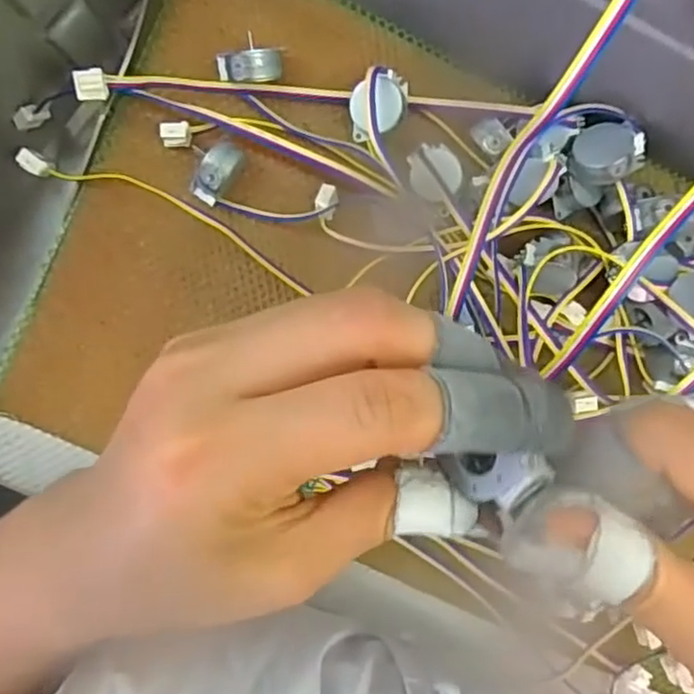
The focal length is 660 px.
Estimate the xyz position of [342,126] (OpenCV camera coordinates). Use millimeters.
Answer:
(-2, -104, 314)

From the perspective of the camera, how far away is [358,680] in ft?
0.76

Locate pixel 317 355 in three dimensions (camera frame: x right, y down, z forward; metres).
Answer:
(-0.006, 0.002, 0.142)

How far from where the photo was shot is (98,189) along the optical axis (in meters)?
0.30

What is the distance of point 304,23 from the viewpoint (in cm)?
30.2

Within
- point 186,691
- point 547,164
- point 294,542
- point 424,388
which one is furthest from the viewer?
point 547,164

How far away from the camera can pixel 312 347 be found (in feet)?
0.47

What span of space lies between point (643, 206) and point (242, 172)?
0.18 metres

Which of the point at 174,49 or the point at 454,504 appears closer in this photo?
the point at 454,504

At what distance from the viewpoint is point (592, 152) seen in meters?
0.28

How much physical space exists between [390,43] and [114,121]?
0.13m

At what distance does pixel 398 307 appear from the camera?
0.14m

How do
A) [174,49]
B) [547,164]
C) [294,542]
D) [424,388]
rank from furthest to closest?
[174,49] > [547,164] > [294,542] > [424,388]

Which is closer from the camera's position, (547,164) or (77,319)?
(547,164)

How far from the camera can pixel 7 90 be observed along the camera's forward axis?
30.1cm

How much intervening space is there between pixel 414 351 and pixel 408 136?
0.20 metres

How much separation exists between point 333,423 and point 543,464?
0.200 feet

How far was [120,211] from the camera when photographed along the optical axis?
30.6cm

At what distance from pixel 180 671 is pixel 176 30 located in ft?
0.88

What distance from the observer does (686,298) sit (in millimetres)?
279

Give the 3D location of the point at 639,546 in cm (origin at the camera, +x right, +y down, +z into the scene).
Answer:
(6.6, 4.5, 14.9)

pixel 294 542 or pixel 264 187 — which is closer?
pixel 294 542
